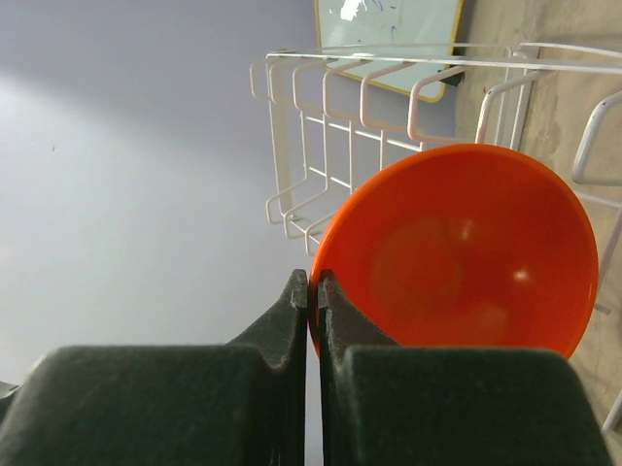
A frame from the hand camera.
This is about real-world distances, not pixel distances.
[INFO] distance between the point at (541, 287) and the point at (67, 128): 789 mm
[INFO] the point at (176, 54) depth value: 659 mm
[INFO] the point at (22, 63) / the point at (144, 338) distance: 558 mm
